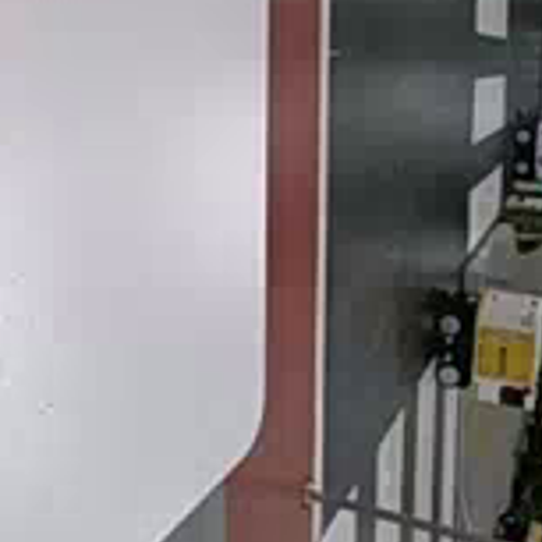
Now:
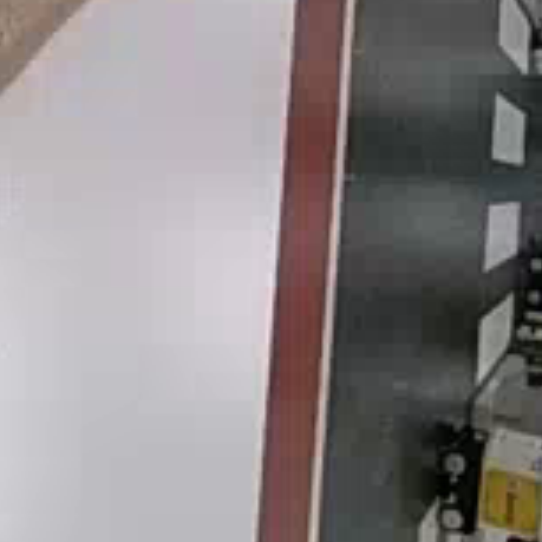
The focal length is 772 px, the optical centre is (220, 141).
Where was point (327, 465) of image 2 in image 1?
[329, 329]
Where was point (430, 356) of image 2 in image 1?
[422, 230]
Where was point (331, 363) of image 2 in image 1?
[327, 234]
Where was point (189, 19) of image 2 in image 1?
out of view
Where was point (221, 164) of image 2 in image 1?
out of view
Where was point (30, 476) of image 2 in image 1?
[65, 225]
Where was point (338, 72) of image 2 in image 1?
out of view
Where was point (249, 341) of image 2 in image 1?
[247, 141]
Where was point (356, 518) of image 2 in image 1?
[358, 377]
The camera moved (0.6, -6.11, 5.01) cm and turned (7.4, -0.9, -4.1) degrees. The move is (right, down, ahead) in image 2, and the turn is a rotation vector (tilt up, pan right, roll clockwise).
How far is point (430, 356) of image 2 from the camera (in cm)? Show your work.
In image 1: (422, 230)
Lens distortion: small
Without the rotation = (422, 230) rotated by (-7.4, 0.9, 4.1) degrees = (430, 349)
Parallax in y = 349 - 356 = -7 px, too small to triangulate
Depth: about 473.1 cm
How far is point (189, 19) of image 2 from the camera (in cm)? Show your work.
In image 1: out of view, so can't triangulate
Depth: about 43.8 cm
